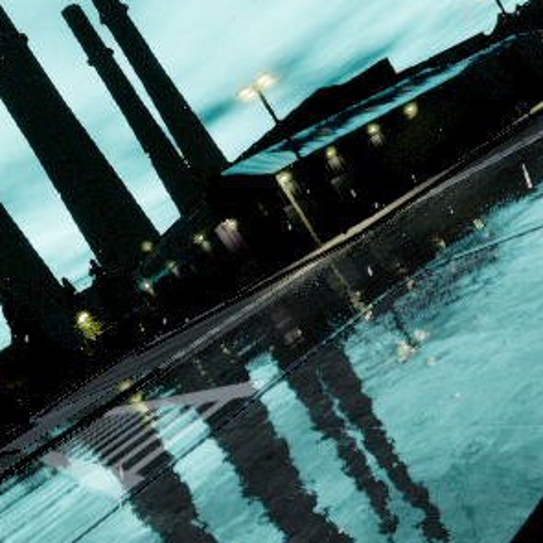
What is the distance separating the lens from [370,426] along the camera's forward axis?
417cm

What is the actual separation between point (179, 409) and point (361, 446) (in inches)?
338

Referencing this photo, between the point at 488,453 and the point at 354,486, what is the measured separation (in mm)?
897

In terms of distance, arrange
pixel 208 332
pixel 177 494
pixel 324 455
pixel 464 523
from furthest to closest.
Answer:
pixel 208 332 > pixel 177 494 > pixel 324 455 > pixel 464 523

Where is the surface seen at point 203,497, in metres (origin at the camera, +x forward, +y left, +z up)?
(4.95, 0.55, -1.89)

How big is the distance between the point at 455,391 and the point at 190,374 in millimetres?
13493

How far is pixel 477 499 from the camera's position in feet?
8.46

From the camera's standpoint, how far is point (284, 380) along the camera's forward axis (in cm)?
733

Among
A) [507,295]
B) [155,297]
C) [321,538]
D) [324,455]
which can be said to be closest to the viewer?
[321,538]

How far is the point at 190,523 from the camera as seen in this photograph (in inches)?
179

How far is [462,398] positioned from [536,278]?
190 centimetres

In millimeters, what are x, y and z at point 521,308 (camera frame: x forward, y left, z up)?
(4546, -1995, -295)

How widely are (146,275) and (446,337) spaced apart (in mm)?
60495

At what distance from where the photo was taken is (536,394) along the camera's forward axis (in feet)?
10.3

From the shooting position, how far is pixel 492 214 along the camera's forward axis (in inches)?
451

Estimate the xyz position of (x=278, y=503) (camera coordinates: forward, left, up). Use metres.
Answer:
(3.89, -0.06, -1.54)

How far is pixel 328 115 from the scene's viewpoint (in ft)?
153

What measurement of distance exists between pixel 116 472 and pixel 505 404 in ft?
26.2

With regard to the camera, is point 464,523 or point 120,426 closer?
point 464,523

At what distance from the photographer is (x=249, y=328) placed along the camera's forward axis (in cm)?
1901

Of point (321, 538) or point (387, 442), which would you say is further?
point (387, 442)

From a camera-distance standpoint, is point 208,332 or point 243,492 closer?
point 243,492

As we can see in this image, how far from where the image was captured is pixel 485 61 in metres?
32.2
